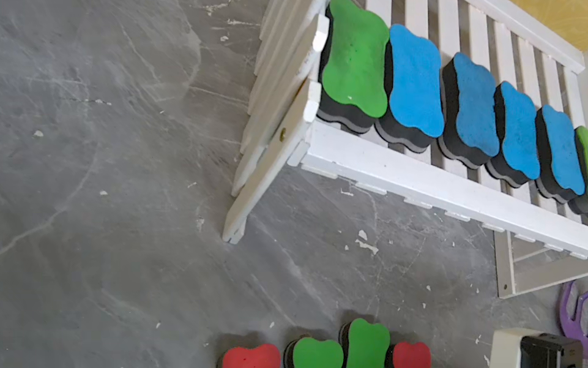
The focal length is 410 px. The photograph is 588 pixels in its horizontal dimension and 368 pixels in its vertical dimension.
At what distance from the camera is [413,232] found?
15.43 inches

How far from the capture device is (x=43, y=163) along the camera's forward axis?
31.3 centimetres

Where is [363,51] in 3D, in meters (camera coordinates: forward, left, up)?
(0.238, -0.041, 0.069)

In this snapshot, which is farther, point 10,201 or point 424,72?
point 10,201

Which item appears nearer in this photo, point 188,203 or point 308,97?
point 308,97

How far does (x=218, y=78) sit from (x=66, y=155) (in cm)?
12.6

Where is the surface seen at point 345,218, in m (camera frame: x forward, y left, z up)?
(0.372, -0.048, -0.030)

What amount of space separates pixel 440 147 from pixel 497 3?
172 millimetres

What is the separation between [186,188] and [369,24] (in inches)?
6.91

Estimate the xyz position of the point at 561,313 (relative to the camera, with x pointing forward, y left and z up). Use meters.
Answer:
(0.408, -0.310, -0.140)

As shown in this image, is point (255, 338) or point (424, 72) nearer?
point (424, 72)

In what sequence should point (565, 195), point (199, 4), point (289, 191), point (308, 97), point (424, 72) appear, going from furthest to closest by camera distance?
point (199, 4) > point (289, 191) > point (565, 195) > point (424, 72) > point (308, 97)

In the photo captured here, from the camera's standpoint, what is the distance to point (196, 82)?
1.232 feet

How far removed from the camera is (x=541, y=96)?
0.346 meters

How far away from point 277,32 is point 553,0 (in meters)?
0.570

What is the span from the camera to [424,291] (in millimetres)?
369

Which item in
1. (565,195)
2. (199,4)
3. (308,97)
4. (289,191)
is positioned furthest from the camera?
(199,4)

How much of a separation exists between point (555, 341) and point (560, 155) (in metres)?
0.144

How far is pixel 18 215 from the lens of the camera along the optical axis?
29.6cm

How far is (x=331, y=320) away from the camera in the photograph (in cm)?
32.9

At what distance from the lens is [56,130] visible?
325 mm

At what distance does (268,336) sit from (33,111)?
0.207 metres

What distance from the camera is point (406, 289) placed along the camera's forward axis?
36.3 centimetres
